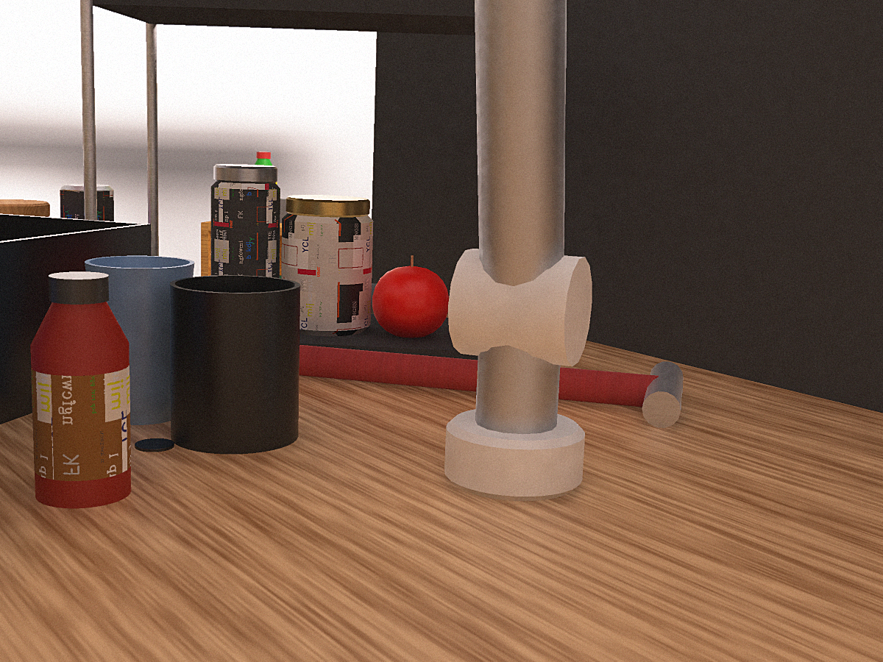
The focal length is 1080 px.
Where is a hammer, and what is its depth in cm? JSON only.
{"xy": [464, 374], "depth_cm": 83.8}
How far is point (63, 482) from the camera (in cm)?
55.9
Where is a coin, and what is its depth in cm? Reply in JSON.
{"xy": [154, 445], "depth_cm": 67.1}
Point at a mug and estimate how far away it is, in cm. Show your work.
Pixel: (234, 363)
Endpoints: (170, 364), (299, 364)
Span in pixels = 299 - 170 = 129 px
Real span ≈ 8.0 cm
Depth = focal length · real span / span in pixels = 1080 · 8.0 / 129 = 67.0 cm
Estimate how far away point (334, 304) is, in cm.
95.5
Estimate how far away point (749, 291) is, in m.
0.924
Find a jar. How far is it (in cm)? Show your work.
Pixel: (245, 221)
Endpoints: (211, 221), (279, 221)
Span in pixels = 279 - 211 = 68 px
Real span ≈ 6.1 cm
Depth = focal length · real span / span in pixels = 1080 · 6.1 / 68 = 96.9 cm
